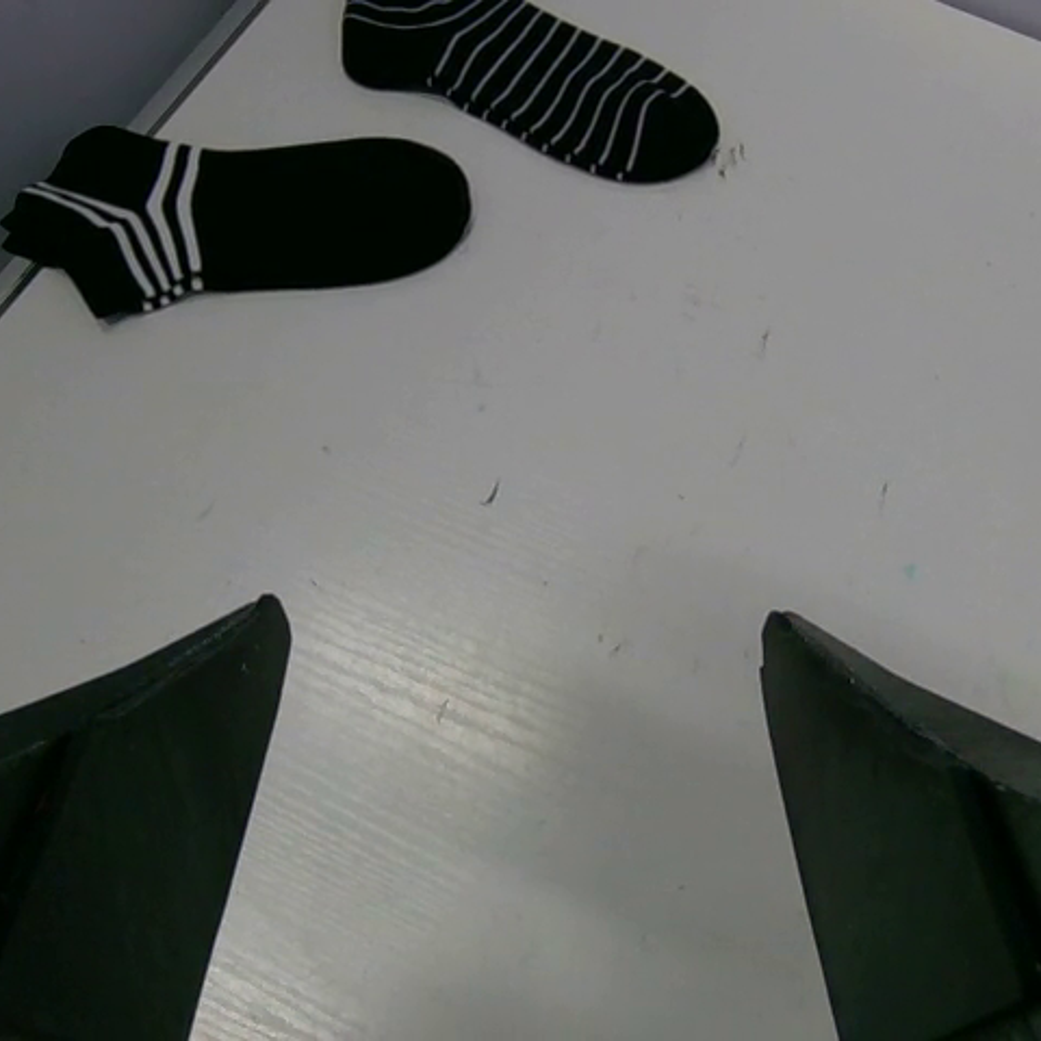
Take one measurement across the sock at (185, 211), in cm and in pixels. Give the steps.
Physical span ≈ 19.7 cm
Edges: (10, 235), (464, 174)
Apparent span = √((464 - 10)² + (235 - 174)²) = 458 px
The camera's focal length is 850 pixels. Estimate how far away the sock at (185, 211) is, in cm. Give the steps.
Distance = focal length × physical span / apparent span = 850 × 19.7 / 458 = 36.6 cm
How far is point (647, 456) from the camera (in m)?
0.355
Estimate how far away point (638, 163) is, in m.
0.403
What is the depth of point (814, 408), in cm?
37.1
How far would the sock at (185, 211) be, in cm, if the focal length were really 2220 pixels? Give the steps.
Distance = focal length × physical span / apparent span = 2220 × 19.7 / 458 = 95.5 cm
